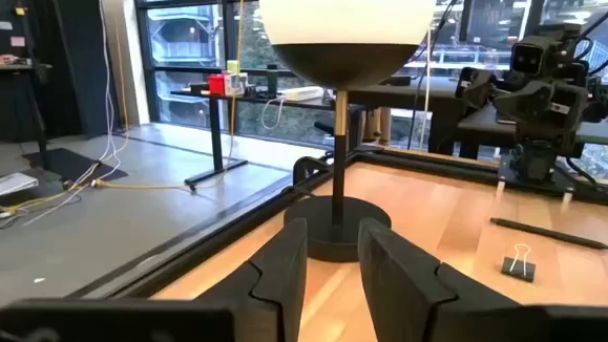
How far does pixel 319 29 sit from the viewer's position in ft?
1.113

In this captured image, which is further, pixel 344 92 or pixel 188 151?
pixel 188 151

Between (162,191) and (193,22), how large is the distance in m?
2.138

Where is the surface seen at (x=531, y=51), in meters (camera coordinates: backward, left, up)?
(-0.523, -0.350, 0.183)

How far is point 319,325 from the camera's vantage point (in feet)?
1.033

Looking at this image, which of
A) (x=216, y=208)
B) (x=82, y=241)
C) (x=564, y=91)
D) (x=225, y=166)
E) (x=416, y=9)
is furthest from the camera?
(x=225, y=166)

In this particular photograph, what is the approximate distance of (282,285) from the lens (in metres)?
0.065

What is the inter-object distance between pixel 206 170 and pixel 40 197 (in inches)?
49.83

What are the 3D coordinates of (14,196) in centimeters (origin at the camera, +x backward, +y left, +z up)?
(-247.7, 215.7, -19.2)

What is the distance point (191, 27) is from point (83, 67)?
49.02 inches

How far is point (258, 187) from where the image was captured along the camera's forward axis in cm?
284.4

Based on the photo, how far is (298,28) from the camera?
347 millimetres

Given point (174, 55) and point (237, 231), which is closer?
point (237, 231)

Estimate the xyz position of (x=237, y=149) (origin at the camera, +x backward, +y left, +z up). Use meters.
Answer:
(-3.746, 0.731, 0.236)

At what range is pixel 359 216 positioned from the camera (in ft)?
1.585

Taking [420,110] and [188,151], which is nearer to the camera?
[420,110]

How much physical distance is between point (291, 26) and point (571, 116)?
428mm

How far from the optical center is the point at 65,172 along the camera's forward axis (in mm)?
2977

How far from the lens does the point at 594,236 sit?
49.6cm

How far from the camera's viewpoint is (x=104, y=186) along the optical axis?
275.9 cm

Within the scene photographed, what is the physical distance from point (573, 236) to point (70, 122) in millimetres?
4538

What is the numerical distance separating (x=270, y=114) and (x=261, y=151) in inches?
16.14

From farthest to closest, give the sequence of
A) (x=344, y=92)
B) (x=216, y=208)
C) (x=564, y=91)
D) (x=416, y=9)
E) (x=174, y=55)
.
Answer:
(x=174, y=55) > (x=216, y=208) > (x=564, y=91) > (x=344, y=92) > (x=416, y=9)
